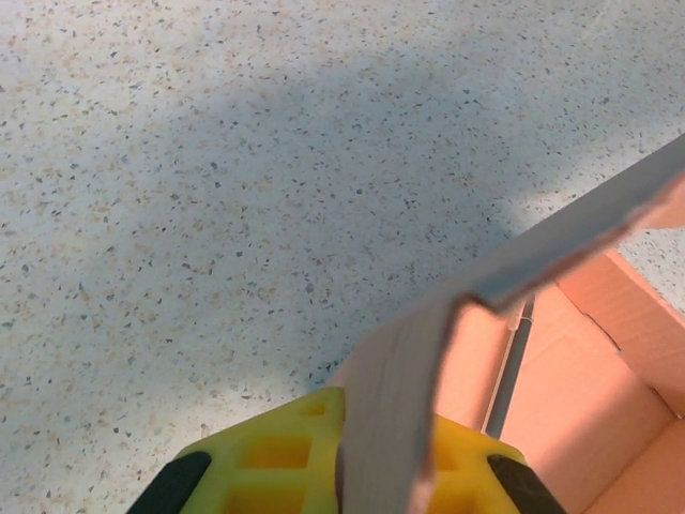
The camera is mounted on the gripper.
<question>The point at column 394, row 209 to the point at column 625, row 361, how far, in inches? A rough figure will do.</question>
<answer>Roughly 6 in.</answer>
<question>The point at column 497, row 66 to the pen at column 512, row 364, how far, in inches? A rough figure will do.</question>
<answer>Roughly 8 in.</answer>
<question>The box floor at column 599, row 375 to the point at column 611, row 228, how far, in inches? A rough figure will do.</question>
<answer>Roughly 7 in.</answer>
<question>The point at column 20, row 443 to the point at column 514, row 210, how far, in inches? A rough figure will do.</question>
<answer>Roughly 10 in.</answer>
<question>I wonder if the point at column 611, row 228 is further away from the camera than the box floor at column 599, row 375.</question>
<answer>No</answer>
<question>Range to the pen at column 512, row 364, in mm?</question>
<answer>Around 210 mm.</answer>
